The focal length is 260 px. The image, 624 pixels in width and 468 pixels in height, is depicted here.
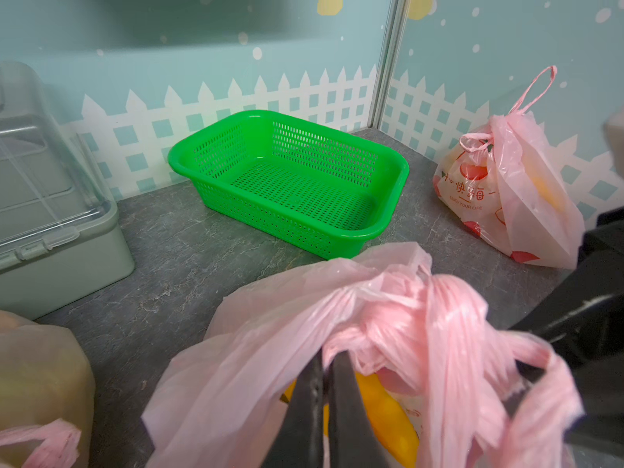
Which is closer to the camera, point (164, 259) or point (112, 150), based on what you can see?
point (164, 259)

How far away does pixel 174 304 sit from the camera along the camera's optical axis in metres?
0.360

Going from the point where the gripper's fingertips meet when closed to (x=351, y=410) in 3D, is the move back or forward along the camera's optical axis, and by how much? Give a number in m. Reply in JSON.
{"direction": "back", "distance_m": 0.030}

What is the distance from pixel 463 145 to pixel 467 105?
0.900ft

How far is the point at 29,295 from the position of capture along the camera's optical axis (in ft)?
0.980

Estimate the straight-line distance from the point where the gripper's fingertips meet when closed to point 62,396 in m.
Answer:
0.221

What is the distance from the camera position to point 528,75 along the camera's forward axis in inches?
19.94

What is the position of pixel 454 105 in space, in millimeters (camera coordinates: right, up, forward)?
(368, 309, 646)

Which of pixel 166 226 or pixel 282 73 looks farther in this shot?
pixel 282 73

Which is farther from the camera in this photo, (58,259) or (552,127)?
(552,127)

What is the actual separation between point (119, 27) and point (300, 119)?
314mm

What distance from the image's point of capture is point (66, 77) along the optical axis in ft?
1.316

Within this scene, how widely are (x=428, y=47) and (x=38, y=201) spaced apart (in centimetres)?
80.3

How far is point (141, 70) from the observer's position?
1.467 ft

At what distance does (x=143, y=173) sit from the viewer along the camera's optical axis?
0.534m

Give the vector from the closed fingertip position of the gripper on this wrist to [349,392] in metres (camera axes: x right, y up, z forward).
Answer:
(0.005, 0.007, -0.024)

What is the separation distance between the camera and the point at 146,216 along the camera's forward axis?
18.51 inches

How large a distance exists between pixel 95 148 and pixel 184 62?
8.19 inches

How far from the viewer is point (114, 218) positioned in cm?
31.4

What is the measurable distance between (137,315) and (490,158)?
569 millimetres

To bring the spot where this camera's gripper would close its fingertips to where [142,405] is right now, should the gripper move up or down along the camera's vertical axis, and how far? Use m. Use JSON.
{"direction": "down", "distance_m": 0.116}

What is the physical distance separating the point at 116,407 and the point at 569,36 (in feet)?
2.786

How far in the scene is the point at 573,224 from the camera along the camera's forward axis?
1.260ft

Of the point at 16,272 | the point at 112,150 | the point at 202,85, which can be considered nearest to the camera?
the point at 16,272

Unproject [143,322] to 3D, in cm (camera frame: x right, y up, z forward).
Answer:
(-20.9, -10.3, 34.1)

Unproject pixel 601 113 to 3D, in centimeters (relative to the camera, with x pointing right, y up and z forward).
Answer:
(52.8, 20.6, 44.2)

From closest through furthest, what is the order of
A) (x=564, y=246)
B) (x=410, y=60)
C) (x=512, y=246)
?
(x=564, y=246) < (x=512, y=246) < (x=410, y=60)
